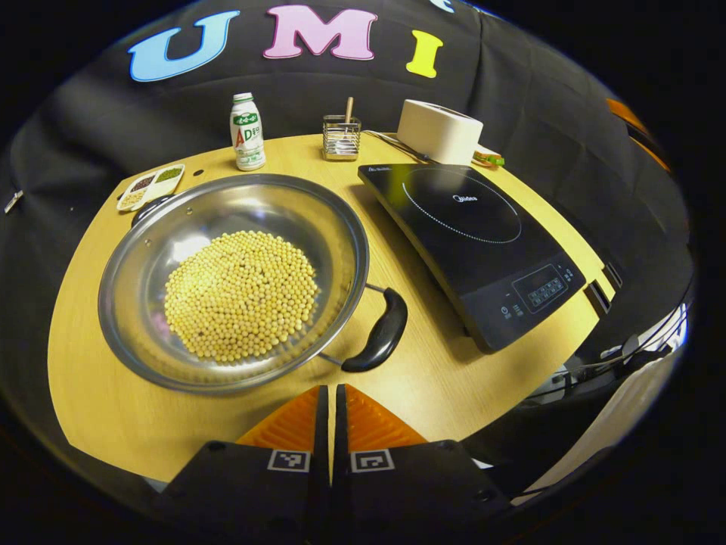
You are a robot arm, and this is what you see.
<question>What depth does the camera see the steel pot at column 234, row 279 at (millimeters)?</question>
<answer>239 millimeters.</answer>
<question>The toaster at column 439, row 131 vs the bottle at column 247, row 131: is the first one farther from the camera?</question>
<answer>Yes.</answer>
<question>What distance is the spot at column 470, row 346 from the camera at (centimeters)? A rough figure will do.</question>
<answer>24 centimeters.</answer>
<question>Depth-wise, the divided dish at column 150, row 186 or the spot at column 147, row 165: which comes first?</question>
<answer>The divided dish at column 150, row 186.</answer>
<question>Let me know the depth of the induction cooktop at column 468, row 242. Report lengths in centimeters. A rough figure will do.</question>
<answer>28 centimeters.</answer>
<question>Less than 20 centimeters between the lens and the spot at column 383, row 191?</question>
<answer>No.</answer>
